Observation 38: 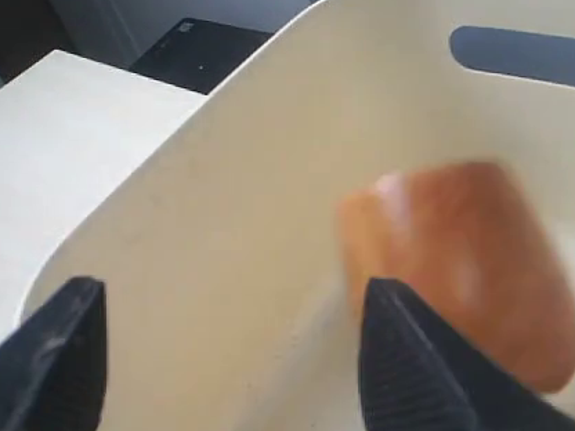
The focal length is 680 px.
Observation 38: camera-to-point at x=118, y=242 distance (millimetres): 264
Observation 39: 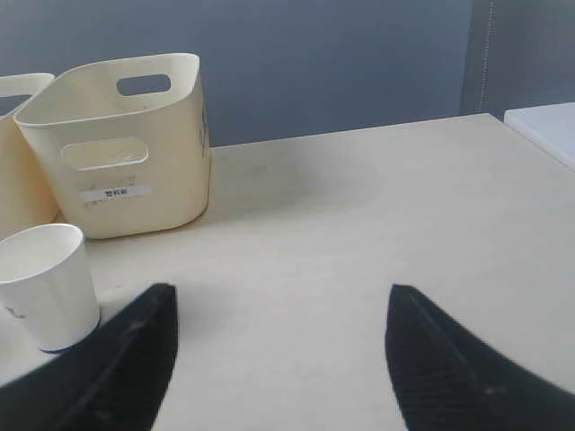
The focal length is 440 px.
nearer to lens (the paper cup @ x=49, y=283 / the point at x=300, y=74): paper cup @ x=49, y=283
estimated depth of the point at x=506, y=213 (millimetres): 466
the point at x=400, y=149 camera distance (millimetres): 617
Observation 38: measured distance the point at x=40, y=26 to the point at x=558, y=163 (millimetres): 1615
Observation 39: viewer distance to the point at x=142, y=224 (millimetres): 486
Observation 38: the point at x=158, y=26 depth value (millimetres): 1415
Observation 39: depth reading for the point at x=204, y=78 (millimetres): 947
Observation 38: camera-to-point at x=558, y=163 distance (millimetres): 345
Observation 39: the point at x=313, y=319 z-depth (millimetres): 366
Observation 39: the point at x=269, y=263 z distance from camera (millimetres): 433
